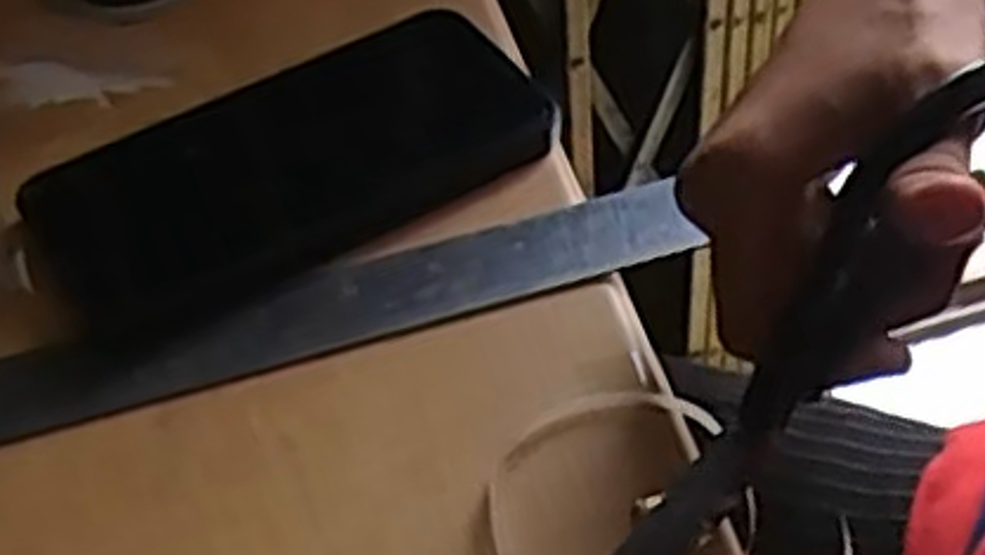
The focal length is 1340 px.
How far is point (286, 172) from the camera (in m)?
0.41
